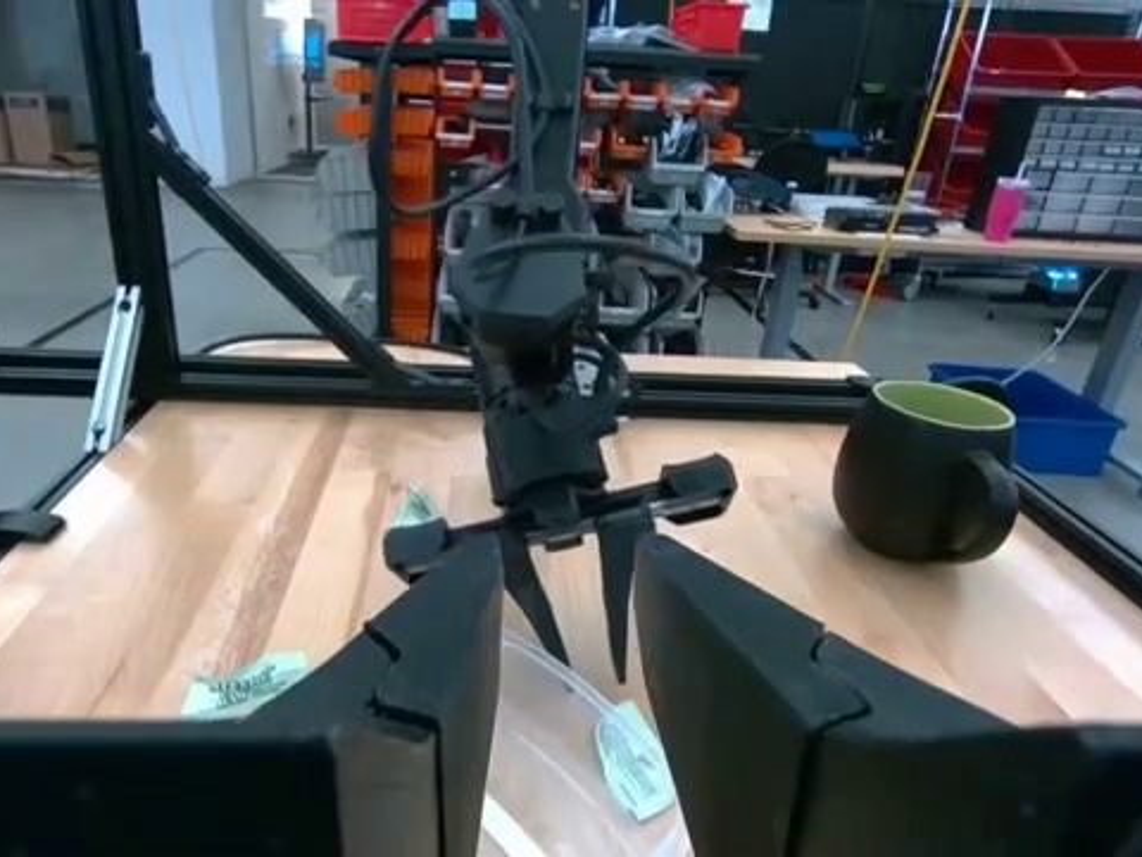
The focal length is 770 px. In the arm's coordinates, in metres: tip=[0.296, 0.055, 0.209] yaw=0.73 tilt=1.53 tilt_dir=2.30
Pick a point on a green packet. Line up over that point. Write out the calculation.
Green packet: pixel (234, 689)
Where the gripper would land: below the picture
Offset right in the picture ~ -0.135 m
Offset up in the picture ~ 0.208 m
Picture right, in the arm's axes = (cos(yaw), sin(yaw)) = (cos(0.73), sin(0.73)) = (0.745, 0.667)
Picture up, in the arm's axes = (-sin(yaw), cos(yaw)) = (-0.667, 0.745)
Move = offset right * picture right + offset up * picture up = -0.135 * (0.745, 0.667) + 0.208 * (-0.667, 0.745) = (-0.239, 0.065) m
New position = tip + move = (0.296, 0.055) + (-0.239, 0.065) = (0.057, 0.120) m
Distance to move = sqrt((-0.239)**2 + 0.065**2) = 0.248 m
Lined up to begin with (within 0.02 m)? 0.248 >= 0.02, so no
